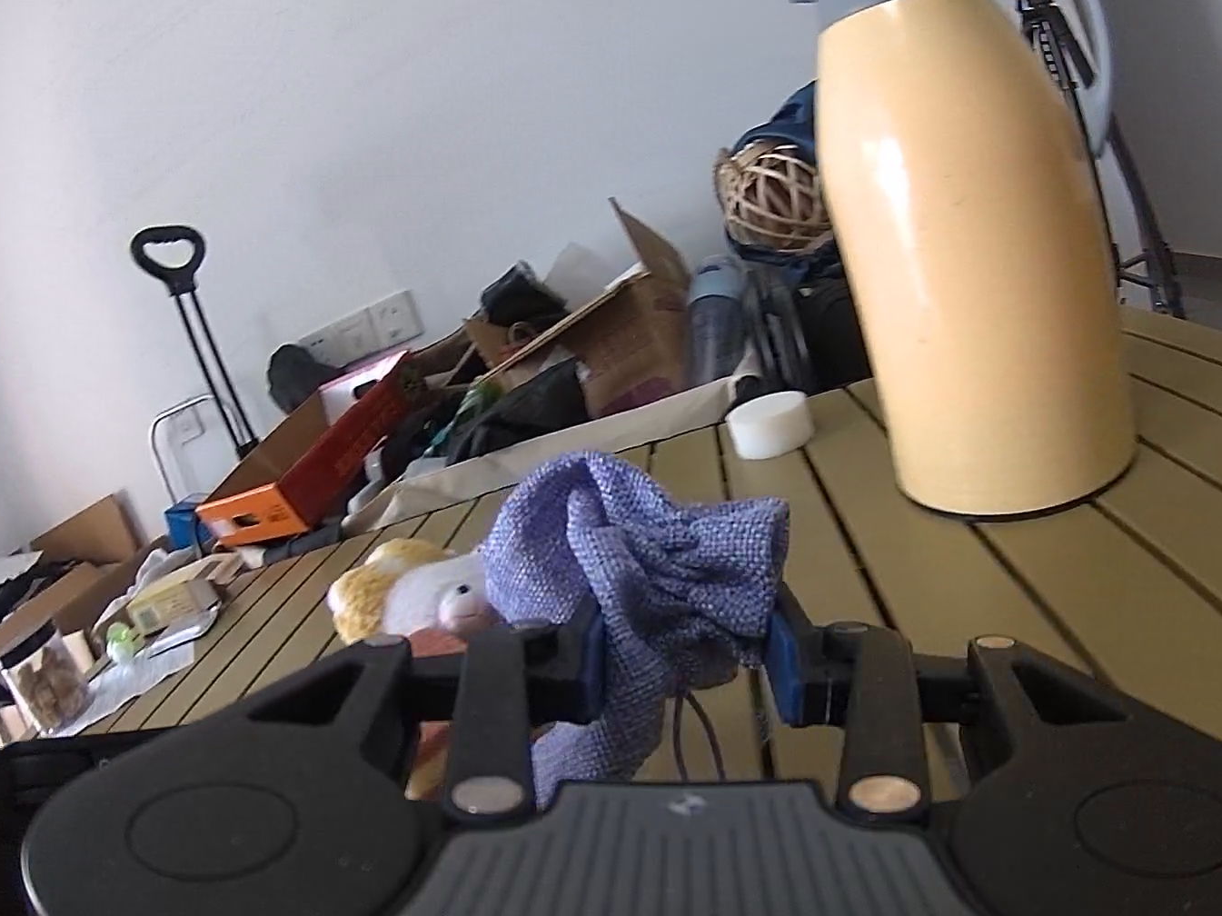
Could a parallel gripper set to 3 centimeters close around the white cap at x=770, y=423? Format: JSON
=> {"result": false}
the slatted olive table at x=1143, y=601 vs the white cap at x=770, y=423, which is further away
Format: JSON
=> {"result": "white cap"}
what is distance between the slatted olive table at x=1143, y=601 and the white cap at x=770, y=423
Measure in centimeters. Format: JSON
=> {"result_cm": 30.9}
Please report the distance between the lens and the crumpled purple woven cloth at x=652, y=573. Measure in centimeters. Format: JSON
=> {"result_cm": 12.9}
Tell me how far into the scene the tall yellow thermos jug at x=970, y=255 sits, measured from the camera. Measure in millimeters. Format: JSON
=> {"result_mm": 270}
